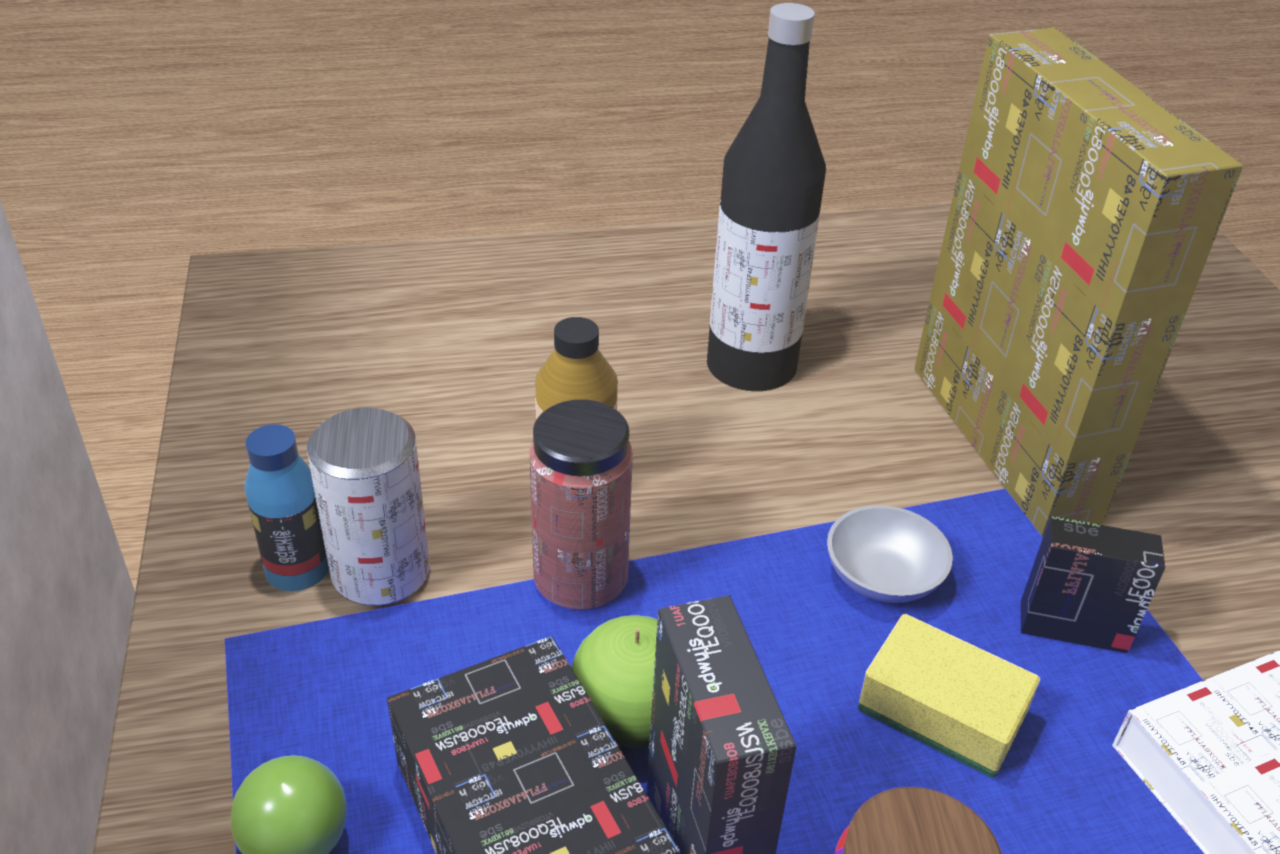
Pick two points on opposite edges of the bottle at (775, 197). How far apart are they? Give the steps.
Actual span ≈ 7.4 cm
Edge pixels: (721, 190), (820, 204)
Span in the image = √((820 − 721)² + (204 − 190)²) = 100 px
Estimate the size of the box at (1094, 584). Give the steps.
Actual span ≈ 7.4 cm
Edge pixels: (1030, 572), (1152, 596)
Span in the image = √((1152 − 1030)² + (596 − 572)²) = 124 px
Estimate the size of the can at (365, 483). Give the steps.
Actual span ≈ 13.2 cm
Edge pixels: (357, 408), (380, 604)
Span in the image = √((380 − 357)² + (604 − 408)²) = 197 px
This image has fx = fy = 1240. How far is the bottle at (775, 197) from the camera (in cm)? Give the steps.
Depth = focal length × actual span ÷ span in the image = 1240 × 7.4 ÷ 100 = 91.8 cm
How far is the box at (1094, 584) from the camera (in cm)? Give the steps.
Depth = focal length × actual span ÷ span in the image = 1240 × 7.4 ÷ 124 = 74.0 cm
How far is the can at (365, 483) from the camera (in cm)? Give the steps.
Depth = focal length × actual span ÷ span in the image = 1240 × 13.2 ÷ 197 = 83.1 cm
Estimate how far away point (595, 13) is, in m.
3.445
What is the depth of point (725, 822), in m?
0.580
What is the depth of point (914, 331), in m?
1.078
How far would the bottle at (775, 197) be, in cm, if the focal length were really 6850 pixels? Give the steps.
Depth = focal length × actual span ÷ span in the image = 6850 × 7.4 ÷ 100 = 506.9 cm
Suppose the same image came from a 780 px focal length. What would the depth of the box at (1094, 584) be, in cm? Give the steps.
Depth = focal length × actual span ÷ span in the image = 780 × 7.4 ÷ 124 = 46.5 cm
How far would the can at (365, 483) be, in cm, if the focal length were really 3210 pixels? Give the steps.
Depth = focal length × actual span ÷ span in the image = 3210 × 13.2 ÷ 197 = 215.1 cm
